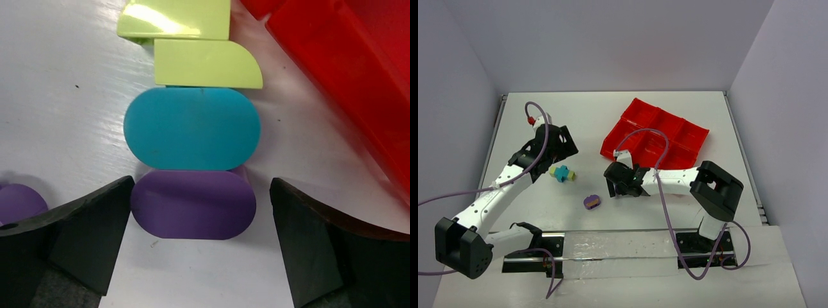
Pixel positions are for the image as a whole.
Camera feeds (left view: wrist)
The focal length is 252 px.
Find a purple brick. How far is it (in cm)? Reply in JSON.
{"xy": [192, 204], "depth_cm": 12.5}
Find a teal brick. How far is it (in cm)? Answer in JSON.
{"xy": [191, 128], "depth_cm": 11.6}
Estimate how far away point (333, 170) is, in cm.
15.0
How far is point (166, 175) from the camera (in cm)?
12.2
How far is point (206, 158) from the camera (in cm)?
12.0
